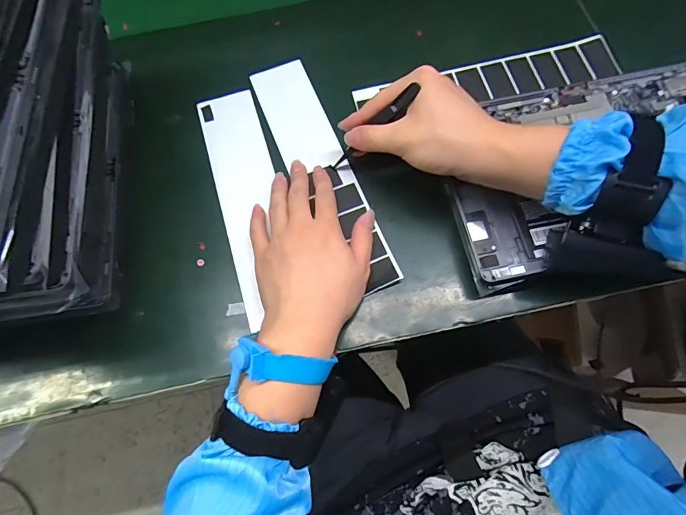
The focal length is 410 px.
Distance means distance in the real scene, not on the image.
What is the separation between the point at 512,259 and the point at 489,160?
3.49 inches

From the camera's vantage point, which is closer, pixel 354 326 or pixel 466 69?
pixel 354 326

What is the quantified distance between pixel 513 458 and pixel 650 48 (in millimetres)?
617

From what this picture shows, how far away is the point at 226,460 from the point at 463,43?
453mm

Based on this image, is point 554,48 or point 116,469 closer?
point 554,48

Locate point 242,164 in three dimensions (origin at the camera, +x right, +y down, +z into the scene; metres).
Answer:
(-0.098, -0.090, 0.400)

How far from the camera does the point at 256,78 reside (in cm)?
43.1

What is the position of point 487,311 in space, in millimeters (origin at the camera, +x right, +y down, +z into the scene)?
(121, 45, 344)

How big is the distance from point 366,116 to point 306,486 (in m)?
0.284

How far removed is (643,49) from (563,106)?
0.384m

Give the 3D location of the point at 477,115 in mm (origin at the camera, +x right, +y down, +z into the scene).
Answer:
(99, -104, 302)

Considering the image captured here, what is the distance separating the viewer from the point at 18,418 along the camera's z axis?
1.087 feet

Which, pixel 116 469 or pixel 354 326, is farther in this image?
pixel 116 469

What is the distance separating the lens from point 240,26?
447mm

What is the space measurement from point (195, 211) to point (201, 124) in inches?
3.83

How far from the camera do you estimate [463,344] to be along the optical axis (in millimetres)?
529

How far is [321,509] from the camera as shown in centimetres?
40.3

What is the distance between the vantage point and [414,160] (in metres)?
0.316

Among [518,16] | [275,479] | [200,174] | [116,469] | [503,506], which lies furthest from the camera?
[116,469]

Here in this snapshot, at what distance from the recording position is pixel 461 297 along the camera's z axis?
1.143ft

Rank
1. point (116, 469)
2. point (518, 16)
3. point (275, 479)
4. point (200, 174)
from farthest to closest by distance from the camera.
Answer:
point (116, 469) → point (518, 16) → point (200, 174) → point (275, 479)

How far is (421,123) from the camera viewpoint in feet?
0.991

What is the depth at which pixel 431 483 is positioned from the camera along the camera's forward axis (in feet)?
1.258
